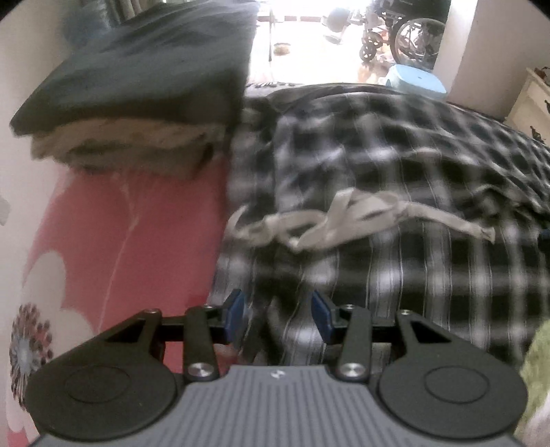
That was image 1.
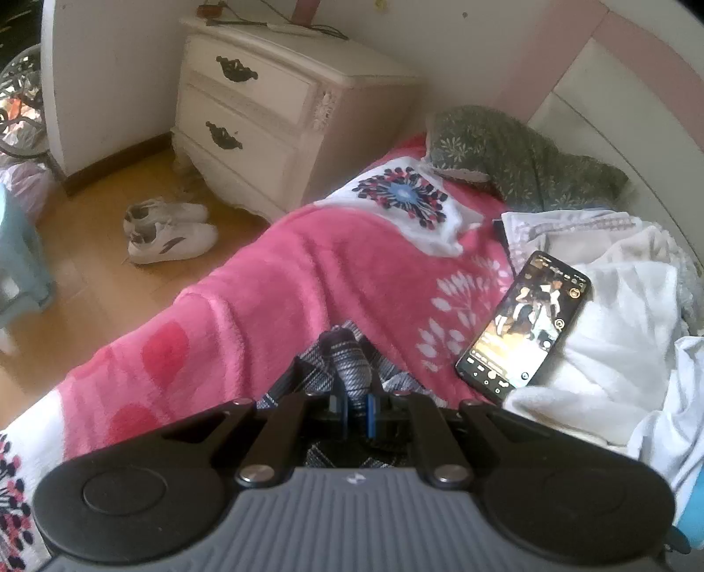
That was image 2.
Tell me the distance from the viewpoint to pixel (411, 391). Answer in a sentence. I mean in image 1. Pixel (411, 391) sits about 44 mm away.
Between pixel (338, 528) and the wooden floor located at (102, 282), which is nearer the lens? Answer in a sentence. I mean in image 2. Pixel (338, 528) sits closer.
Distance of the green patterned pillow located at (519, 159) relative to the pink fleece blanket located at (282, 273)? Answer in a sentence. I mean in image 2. That's roughly 483 mm.
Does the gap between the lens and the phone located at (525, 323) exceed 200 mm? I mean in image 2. Yes.
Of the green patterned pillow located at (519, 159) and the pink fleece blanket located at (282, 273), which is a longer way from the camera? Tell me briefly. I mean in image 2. Farther: the green patterned pillow
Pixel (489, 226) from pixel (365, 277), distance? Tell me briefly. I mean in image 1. About 147 mm apart.
